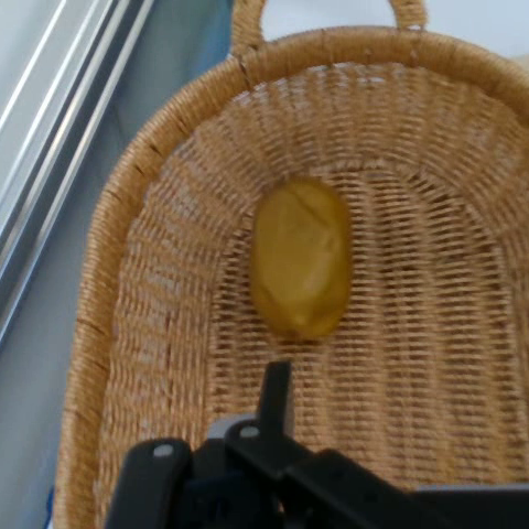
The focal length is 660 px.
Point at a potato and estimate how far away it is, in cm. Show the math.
Pixel: (301, 260)
Opposite edges: (300, 176), (300, 341)
Size in the image = 341 - 176 = 165 px
Actual size: about 8.8 cm
Distance = focal length * actual size / size in the image = 660 * 8.8 / 165 = 35.2 cm
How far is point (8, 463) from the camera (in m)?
0.495
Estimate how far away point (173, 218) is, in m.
0.392
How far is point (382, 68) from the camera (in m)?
0.380
